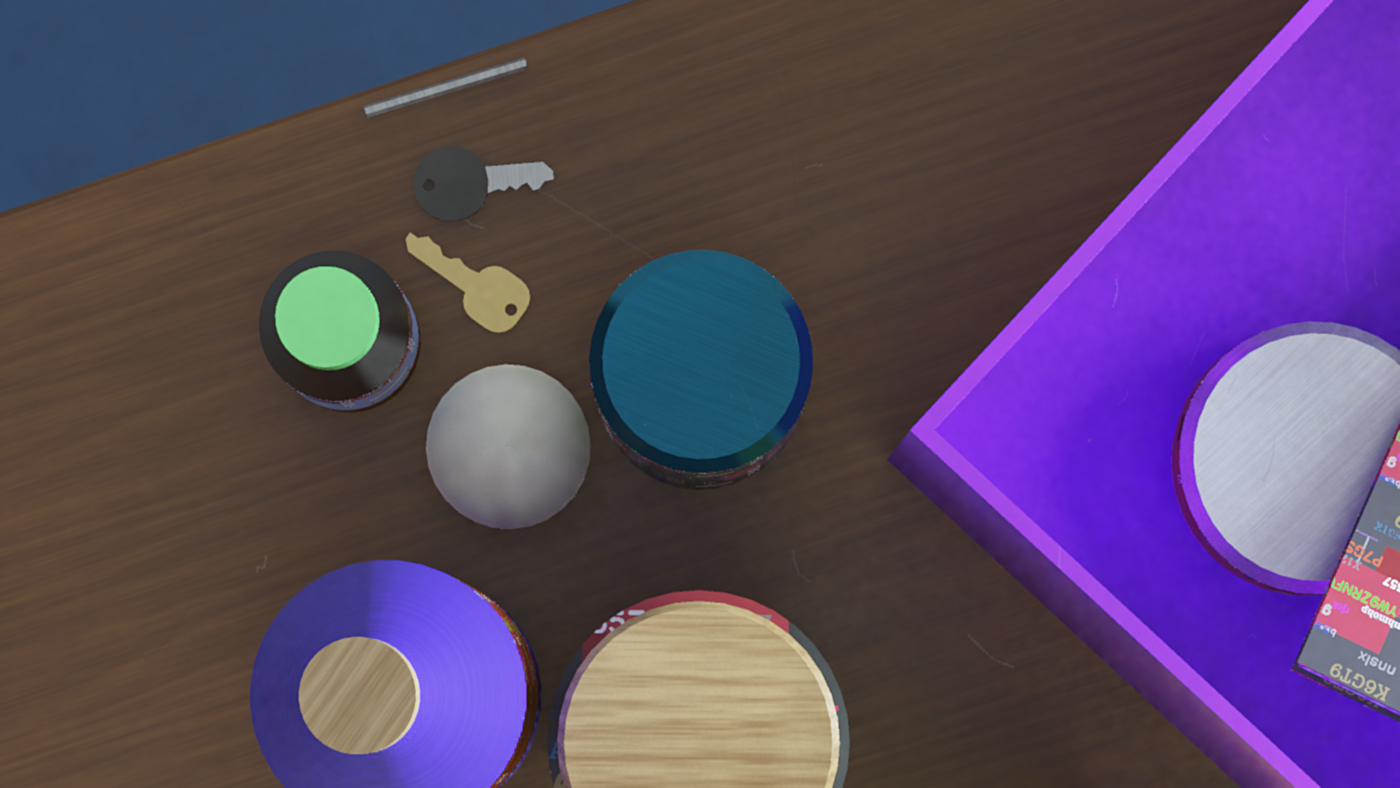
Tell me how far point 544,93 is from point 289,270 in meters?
0.123

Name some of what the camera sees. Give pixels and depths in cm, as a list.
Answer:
- key (476,286): 156.3 cm
- can (1286,450): 152.5 cm

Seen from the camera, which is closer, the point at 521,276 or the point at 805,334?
the point at 805,334

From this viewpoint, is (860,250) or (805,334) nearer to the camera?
(805,334)

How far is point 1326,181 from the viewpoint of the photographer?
1565 mm

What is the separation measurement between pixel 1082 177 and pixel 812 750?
0.254m

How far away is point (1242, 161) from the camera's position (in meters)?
1.565

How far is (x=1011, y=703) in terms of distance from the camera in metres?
1.558

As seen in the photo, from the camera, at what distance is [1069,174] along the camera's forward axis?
1.568 metres

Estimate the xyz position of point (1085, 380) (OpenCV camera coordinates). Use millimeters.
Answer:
(123, -4, 1561)

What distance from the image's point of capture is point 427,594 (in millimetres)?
1357

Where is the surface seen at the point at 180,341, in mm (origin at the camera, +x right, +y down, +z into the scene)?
(-166, -17, 1564)

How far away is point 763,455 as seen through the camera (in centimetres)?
145.3

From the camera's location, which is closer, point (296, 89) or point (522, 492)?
point (522, 492)

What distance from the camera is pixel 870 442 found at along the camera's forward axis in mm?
1563

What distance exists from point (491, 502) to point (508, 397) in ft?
0.108

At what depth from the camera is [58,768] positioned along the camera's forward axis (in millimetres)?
1556

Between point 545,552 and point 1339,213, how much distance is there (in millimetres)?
275
